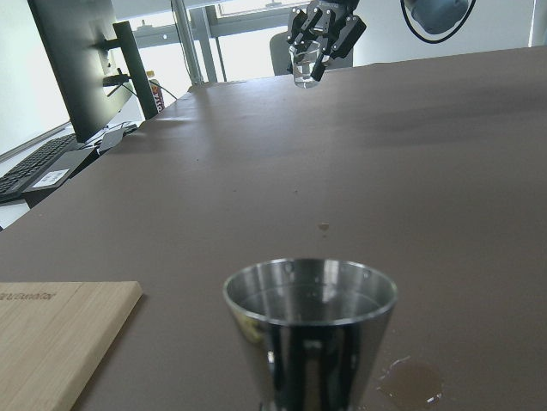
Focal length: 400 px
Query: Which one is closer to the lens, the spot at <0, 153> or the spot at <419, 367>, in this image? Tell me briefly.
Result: The spot at <419, 367>, by the look of it.
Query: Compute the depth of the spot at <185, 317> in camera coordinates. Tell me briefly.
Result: Roughly 378 millimetres.
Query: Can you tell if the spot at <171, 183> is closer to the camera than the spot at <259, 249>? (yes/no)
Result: no
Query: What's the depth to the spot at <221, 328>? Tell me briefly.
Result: The camera is 360 millimetres from the spot at <221, 328>.
